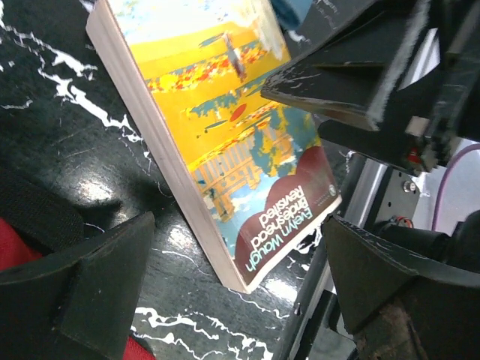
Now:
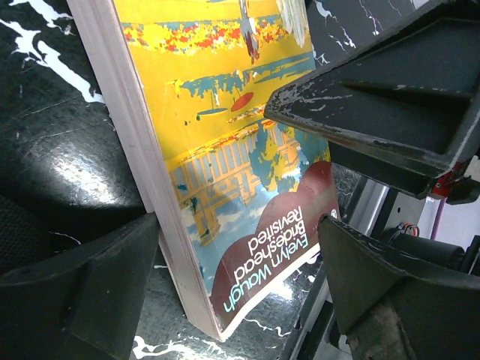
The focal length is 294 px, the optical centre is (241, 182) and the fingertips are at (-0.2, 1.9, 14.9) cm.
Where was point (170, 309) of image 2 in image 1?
[177, 287]
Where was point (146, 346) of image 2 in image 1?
[159, 317]
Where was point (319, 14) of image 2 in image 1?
[292, 40]
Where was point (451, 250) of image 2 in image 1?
[434, 236]
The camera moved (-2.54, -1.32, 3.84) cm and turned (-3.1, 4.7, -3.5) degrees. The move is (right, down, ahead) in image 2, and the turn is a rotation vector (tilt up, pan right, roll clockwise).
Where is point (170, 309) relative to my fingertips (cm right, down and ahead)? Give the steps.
Same point in image 1: (177, 287)
Lens distortion: small
Corrected for the turn = (177, 287) rotated by (3.1, -4.7, 3.5) degrees = (147, 267)
Parallax in y = 267 - 309 = -42 px
Pixels from centre = 267 - 182 = 85 px
Depth = (focal length * move down - pixels from centre * move ahead) / parallax = (294 * (-1.32) - 85 * 3.84) / (-42) = (-388.08 - 326.4) / (-42) = -714.48 / (-42) = 17.0 cm
Right of the camera = (x - centre x) * depth / focal length = (170 - 241) * 17.0 / 294 = -4.1 cm
Down from the camera = (y - centre y) * depth / focal length = (309 - 182) * 17.0 / 294 = 7.3 cm
Offset = (right, down, depth) - fingertips = (-4.1, 7.3, 17.0) - (-0.2, 1.9, 14.9) = (-3.9, 5.4, 2.1) cm
Would closing now pinch that exact spot? no
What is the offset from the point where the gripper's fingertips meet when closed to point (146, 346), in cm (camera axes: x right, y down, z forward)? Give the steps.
Same point in image 1: (159, 317)
Lens distortion: small
Corrected for the turn = (159, 317) rotated by (3.1, -4.7, 3.5) degrees = (127, 296)
Parallax in y = 296 - 346 = -50 px
Pixels from centre = 296 - 182 = 114 px
Depth = (focal length * move down - pixels from centre * move ahead) / parallax = (294 * (-1.32) - 114 * 3.84) / (-50) = (-388.08 - 437.76) / (-50) = -825.84 / (-50) = 16.5 cm
Right of the camera: about -5.4 cm
Down from the camera: about 9.4 cm
Offset = (right, down, depth) - fingertips = (-5.4, 9.4, 16.5) - (-0.2, 1.9, 14.9) = (-5.2, 7.5, 1.6) cm
Would closing now pinch that exact spot? no
